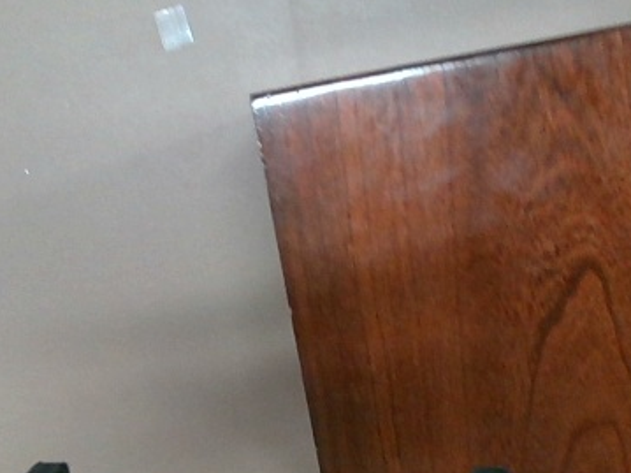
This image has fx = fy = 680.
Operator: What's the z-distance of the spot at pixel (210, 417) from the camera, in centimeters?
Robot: 57.8 centimeters
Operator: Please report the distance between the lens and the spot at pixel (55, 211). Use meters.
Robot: 0.549 meters
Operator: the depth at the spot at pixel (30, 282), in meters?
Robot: 0.555 meters
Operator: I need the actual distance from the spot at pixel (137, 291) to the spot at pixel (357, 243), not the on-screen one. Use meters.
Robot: 0.270 meters
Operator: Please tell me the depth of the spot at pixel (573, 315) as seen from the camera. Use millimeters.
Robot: 366 millimeters
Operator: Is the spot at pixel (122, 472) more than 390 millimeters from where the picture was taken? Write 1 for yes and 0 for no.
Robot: 1
